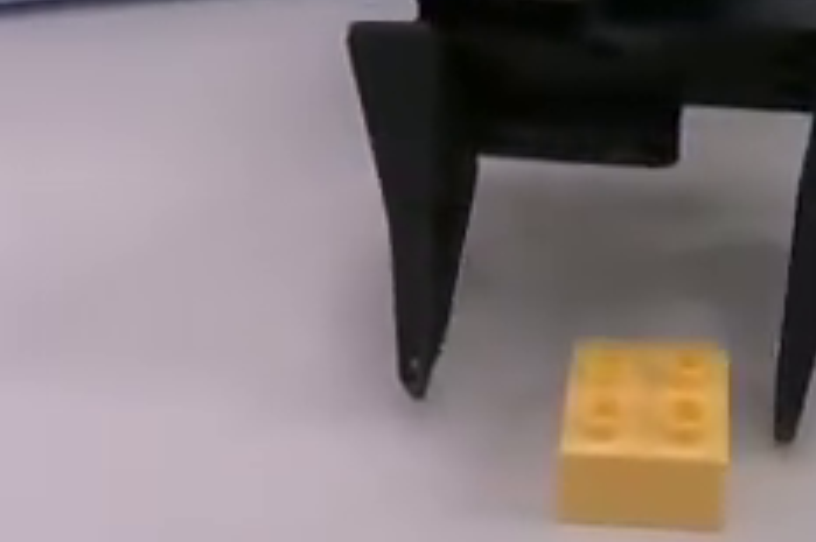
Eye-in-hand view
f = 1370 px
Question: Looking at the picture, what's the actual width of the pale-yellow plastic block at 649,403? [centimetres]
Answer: 3.2

